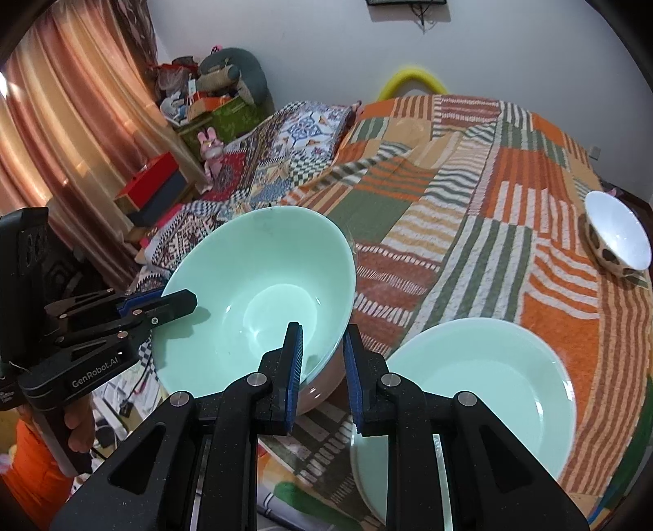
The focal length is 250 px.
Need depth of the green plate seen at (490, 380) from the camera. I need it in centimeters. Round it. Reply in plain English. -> In this image, the depth of the green plate seen at (490, 380) is roughly 16 cm.
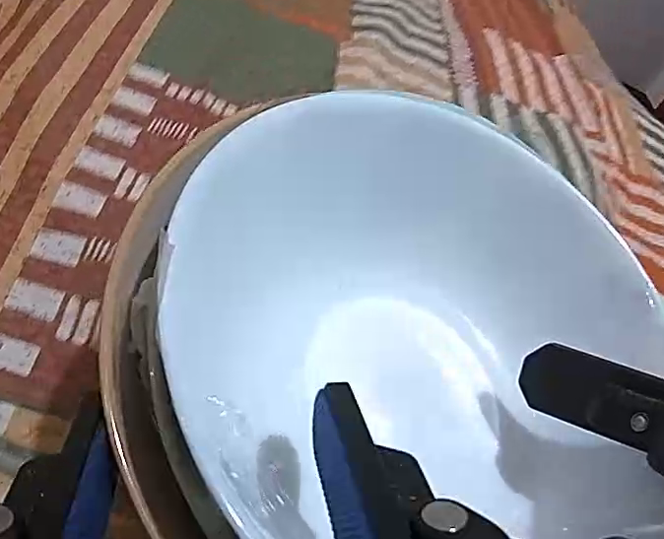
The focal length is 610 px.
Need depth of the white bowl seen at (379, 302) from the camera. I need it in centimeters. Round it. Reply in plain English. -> In this image, the depth of the white bowl seen at (379, 302) is roughly 17 cm.
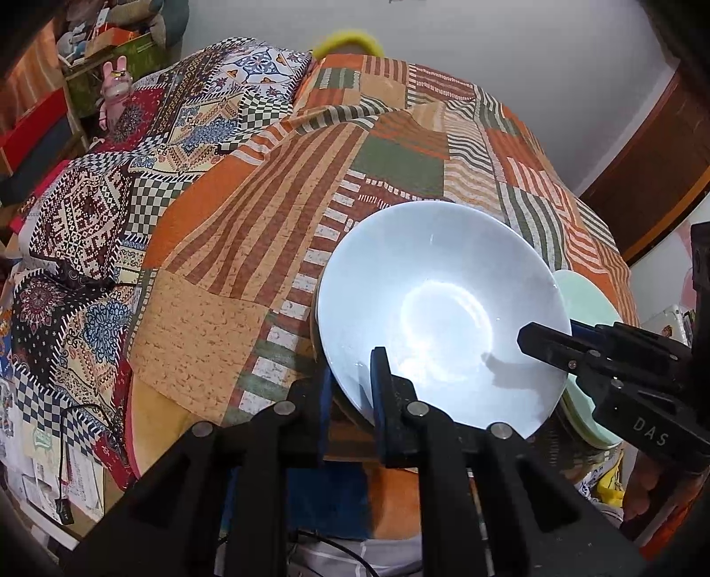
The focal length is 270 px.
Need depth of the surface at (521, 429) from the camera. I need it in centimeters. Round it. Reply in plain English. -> In this image, the depth of the surface at (521, 429) is roughly 11 cm.
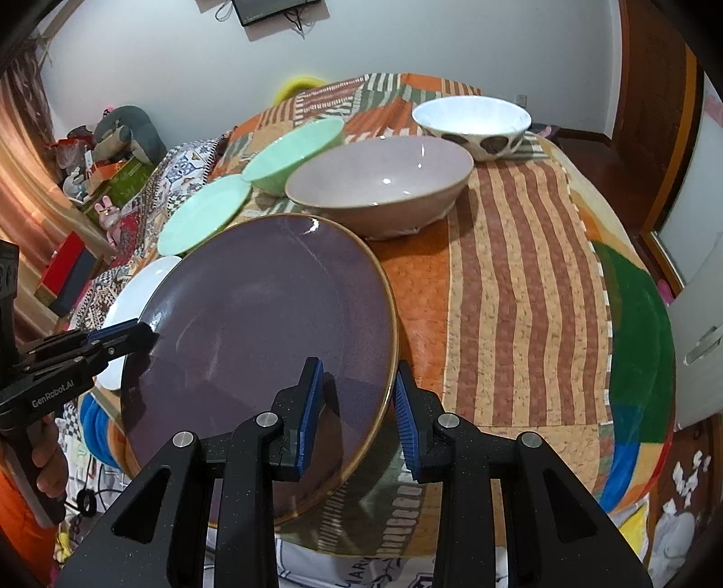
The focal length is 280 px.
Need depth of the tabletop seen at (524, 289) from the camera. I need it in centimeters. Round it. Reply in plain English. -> In this image, the depth of the tabletop seen at (524, 289) is roughly 16 cm.
